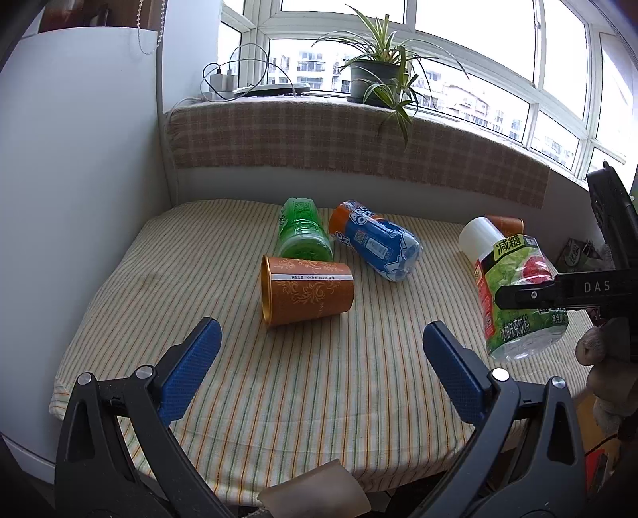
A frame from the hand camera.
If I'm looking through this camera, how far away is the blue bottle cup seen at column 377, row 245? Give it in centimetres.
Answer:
around 29.1cm
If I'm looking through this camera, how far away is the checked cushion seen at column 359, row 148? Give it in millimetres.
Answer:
around 433mm
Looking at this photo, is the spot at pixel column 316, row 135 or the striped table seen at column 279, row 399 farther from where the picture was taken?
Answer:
the spot at pixel column 316, row 135
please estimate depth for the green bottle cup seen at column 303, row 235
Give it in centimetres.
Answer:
around 27.5cm
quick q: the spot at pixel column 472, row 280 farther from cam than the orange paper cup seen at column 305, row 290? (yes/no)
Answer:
yes
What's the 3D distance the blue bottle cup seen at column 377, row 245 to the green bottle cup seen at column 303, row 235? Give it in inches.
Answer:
around 3.5in
